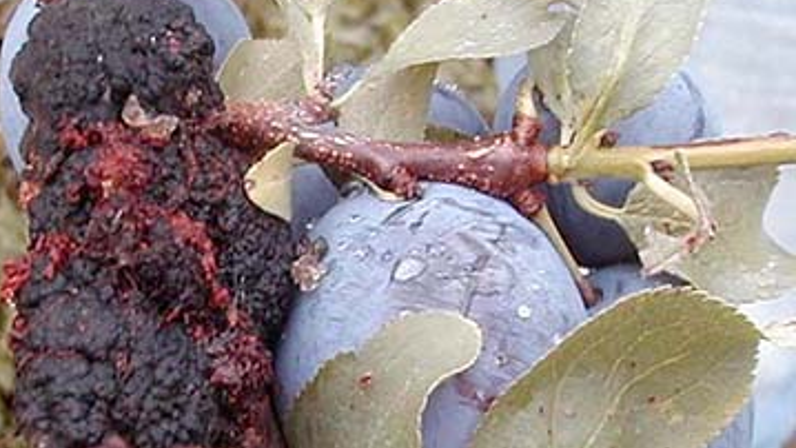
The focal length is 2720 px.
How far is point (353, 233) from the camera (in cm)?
32.4
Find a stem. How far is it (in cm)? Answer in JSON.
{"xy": [393, 160], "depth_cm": 32.9}
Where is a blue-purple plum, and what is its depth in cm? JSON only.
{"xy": [433, 278], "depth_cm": 32.4}
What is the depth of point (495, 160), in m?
0.33
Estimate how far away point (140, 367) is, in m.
0.30
